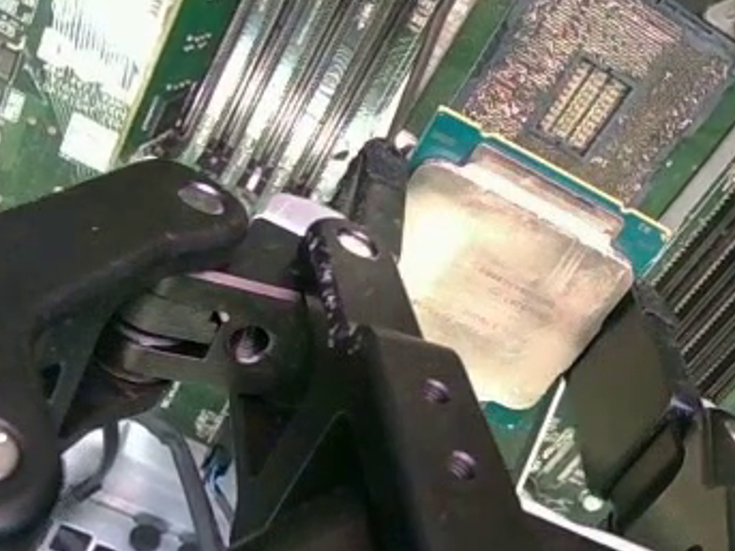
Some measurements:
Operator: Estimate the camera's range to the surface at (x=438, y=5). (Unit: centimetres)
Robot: 18 centimetres
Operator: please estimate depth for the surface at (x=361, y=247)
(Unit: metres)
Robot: 0.11 metres
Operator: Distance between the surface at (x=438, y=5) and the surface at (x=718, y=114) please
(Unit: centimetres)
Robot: 7 centimetres
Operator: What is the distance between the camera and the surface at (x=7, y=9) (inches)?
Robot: 8 inches
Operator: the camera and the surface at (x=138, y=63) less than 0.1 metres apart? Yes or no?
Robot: no
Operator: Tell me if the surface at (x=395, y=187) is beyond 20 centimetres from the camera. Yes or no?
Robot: no
